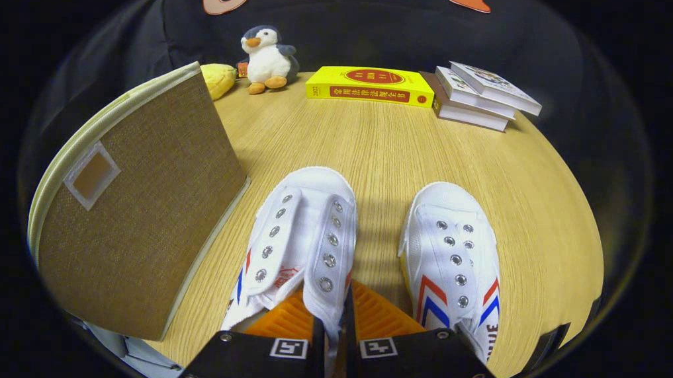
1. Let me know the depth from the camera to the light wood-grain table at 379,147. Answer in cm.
~29.0 cm
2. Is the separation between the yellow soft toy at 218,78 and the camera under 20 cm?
no
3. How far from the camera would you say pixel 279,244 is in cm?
~12.3 cm
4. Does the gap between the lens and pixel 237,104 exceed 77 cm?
no
